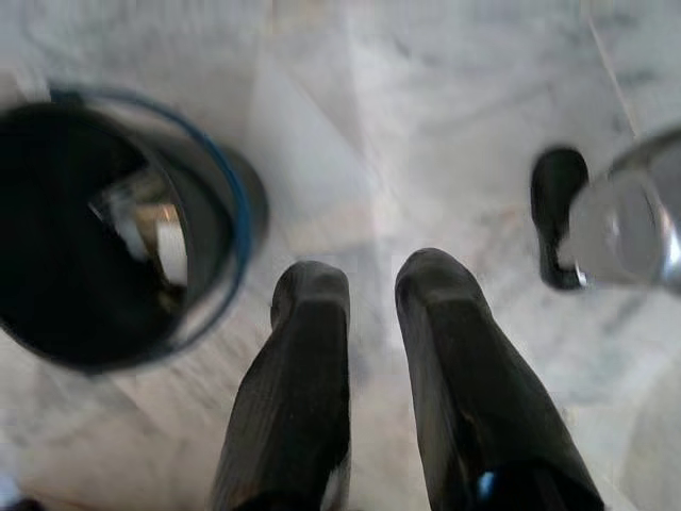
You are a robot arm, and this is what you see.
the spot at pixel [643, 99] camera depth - 53.5 centimetres
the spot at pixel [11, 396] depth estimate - 88.3 centimetres
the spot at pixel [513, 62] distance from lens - 55.7 centimetres
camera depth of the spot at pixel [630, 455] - 64.4 centimetres
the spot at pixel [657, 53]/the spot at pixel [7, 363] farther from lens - the spot at pixel [7, 363]
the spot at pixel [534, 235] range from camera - 59.3 centimetres
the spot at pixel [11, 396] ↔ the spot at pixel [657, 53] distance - 123.5 centimetres
